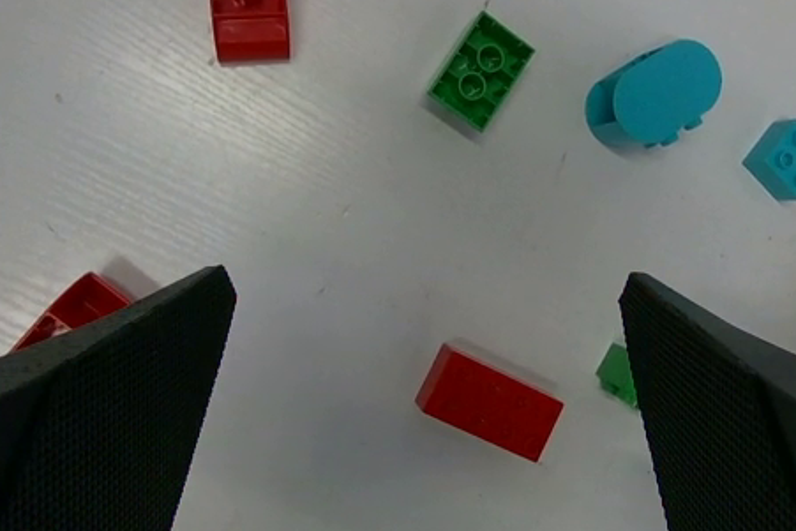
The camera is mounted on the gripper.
**If the small green brick at (616, 380) and the red lego at (466, 394) traded places, would the small green brick at (616, 380) end up to the left or right of the red lego at (466, 394)?
A. right
B. left**
B

**A vertical partition drawn in the image halfway between the small green brick at (616, 380) and the small teal brick at (789, 159) splits the picture in two. Which part holds the small teal brick at (789, 159): left or right?
A. left
B. right**
B

**Where would you grab the small teal brick at (789, 159), its right or left side, to pull it out toward the nearest side edge of the image?
A. right
B. left**
A

